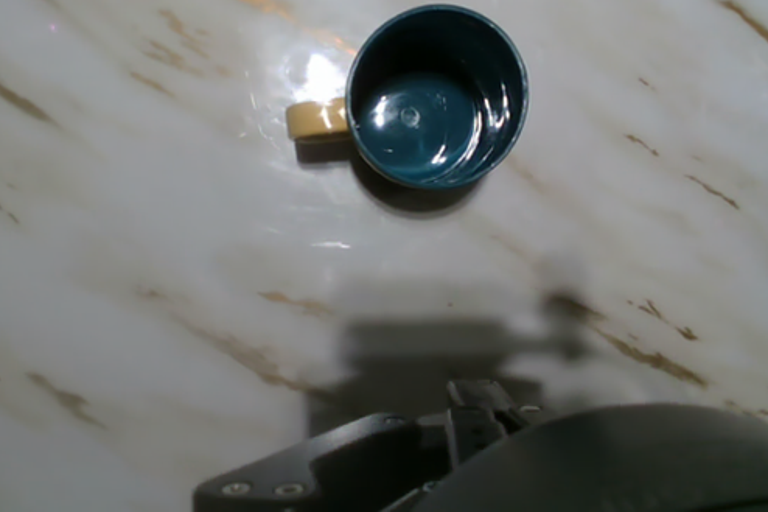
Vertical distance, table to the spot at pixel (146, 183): 0.0 cm.
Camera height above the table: 42.3 cm.
